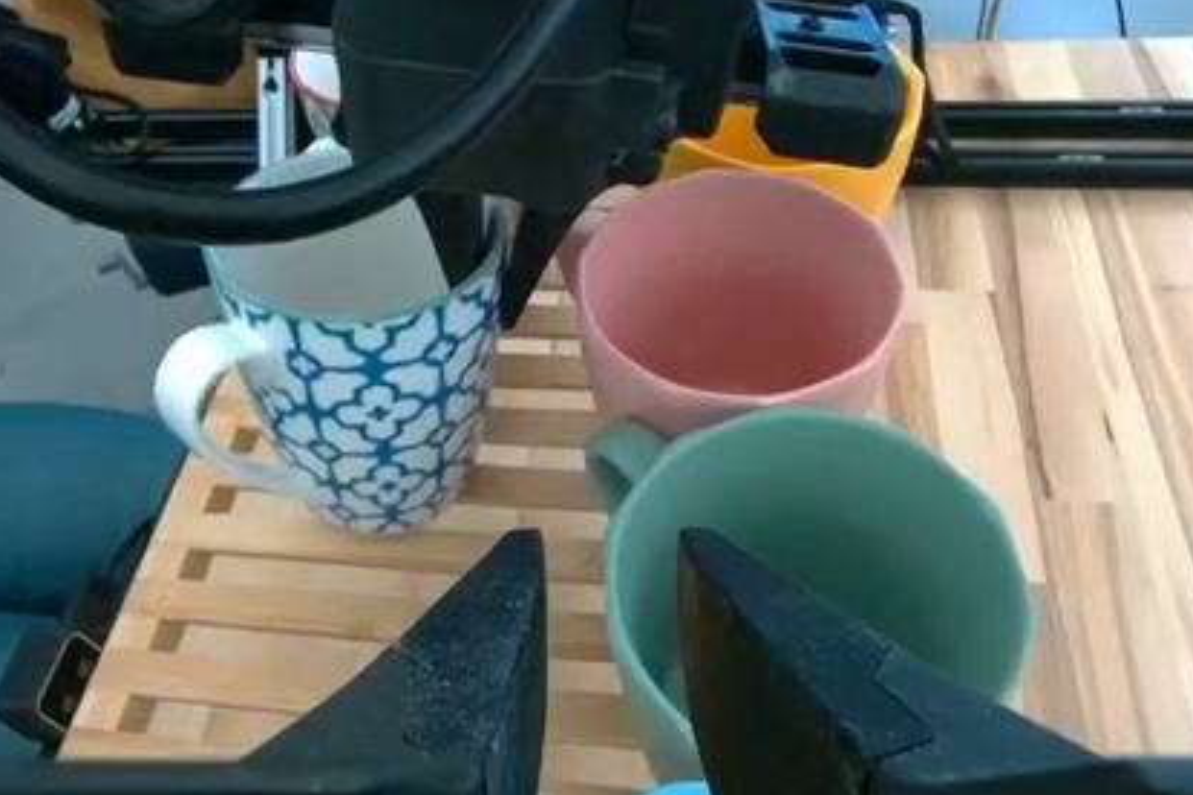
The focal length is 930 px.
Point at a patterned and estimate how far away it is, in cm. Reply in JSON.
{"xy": [370, 387], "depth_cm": 25.5}
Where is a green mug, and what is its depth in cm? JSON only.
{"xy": [822, 488], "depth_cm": 23.1}
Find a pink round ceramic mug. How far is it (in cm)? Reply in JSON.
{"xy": [733, 277], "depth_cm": 29.5}
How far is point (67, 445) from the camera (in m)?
0.710
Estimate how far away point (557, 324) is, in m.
0.381
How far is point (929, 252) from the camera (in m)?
0.614
